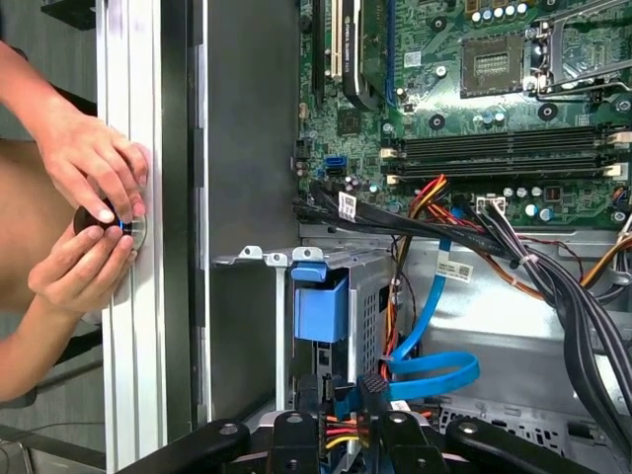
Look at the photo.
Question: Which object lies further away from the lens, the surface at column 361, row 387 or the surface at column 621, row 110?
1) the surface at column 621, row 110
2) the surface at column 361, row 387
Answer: 1) the surface at column 621, row 110

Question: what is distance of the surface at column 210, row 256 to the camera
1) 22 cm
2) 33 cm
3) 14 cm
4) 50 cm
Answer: 1) 22 cm

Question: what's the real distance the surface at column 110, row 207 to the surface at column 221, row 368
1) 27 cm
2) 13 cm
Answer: 1) 27 cm

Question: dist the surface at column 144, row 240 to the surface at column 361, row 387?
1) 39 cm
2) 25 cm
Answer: 1) 39 cm

